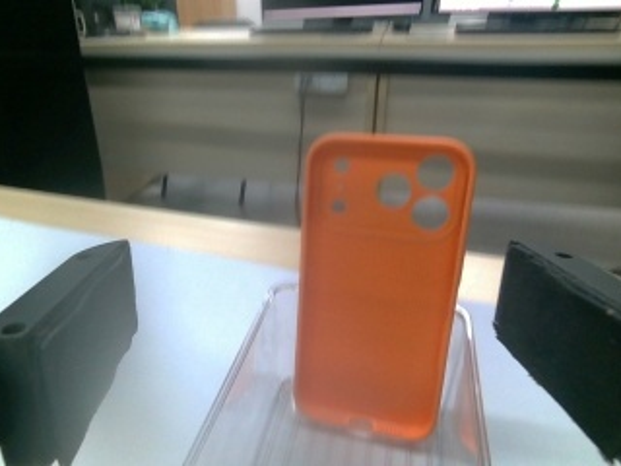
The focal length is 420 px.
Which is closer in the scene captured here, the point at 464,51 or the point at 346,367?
the point at 346,367

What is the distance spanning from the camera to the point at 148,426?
0.759 ft

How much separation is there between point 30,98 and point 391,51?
103.7cm

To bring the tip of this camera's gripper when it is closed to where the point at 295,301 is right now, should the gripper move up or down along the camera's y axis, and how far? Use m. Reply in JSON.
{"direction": "down", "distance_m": 0.030}

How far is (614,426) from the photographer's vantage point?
0.234ft

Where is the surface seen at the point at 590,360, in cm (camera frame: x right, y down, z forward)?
(4.7, 2.2, 7.5)

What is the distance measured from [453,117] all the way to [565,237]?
2.500 ft

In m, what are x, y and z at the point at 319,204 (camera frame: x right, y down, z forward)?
(0.004, -0.014, 0.210)

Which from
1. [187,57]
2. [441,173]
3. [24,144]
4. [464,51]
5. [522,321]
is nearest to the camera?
[522,321]

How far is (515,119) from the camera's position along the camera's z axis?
129.0 cm

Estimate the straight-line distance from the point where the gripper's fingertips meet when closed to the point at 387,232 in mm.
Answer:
102

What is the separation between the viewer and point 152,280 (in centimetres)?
34.6

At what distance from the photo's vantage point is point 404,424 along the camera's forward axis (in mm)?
227

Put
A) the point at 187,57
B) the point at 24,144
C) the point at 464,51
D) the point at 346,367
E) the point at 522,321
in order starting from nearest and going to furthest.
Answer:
the point at 522,321
the point at 346,367
the point at 464,51
the point at 187,57
the point at 24,144

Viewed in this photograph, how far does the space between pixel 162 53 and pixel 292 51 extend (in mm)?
337

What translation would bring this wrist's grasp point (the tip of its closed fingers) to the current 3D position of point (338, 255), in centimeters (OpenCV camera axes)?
(1.4, 0.3, 10.1)

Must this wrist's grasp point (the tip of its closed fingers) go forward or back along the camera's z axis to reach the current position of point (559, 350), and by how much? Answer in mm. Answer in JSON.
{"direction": "back", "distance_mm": 31}

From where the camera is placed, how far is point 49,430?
0.061 metres

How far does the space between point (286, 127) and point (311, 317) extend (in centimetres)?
125.8

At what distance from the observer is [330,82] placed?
4.303 ft

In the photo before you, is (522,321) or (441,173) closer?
(522,321)

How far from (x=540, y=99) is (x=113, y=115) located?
4.658 ft

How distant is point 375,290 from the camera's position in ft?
0.706

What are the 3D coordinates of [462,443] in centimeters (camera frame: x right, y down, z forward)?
(7.8, 10.8, 22.1)

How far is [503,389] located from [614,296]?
21.4 cm

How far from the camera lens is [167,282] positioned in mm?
345

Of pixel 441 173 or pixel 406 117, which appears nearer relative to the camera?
pixel 441 173
